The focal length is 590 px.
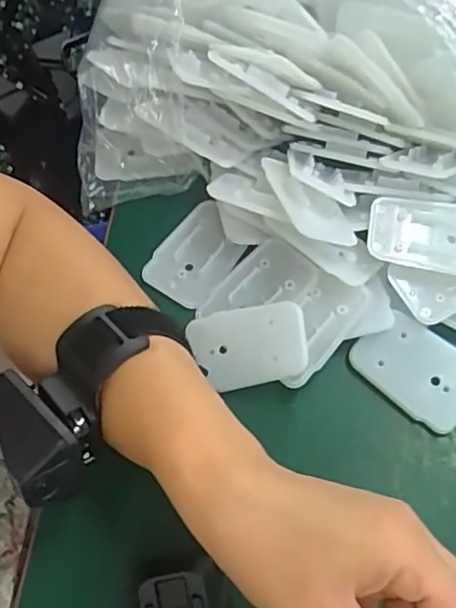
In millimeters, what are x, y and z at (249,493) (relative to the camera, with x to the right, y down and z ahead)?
(8, 69, 208)

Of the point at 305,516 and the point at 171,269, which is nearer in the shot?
the point at 305,516

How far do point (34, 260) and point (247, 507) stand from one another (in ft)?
0.516

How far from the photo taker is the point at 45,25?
614mm

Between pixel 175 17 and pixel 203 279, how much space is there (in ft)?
0.495

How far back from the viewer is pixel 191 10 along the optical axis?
14.34 inches

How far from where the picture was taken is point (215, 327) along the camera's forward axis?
0.333m

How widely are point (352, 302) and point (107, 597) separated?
0.199 m

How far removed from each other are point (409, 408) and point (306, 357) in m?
0.063

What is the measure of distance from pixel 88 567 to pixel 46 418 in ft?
0.297

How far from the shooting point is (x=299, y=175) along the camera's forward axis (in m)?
0.329

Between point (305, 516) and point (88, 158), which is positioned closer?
point (305, 516)

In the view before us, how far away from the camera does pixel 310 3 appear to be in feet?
1.177

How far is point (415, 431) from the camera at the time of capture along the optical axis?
0.310 m

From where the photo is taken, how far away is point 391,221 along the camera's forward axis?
333 mm

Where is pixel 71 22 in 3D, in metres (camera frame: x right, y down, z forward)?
(-0.151, -0.273, 0.615)

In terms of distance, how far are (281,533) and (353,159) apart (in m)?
0.232

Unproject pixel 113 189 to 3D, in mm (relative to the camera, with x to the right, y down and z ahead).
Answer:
(-72, -72, 389)

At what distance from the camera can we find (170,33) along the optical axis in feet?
1.202

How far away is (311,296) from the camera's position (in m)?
0.330
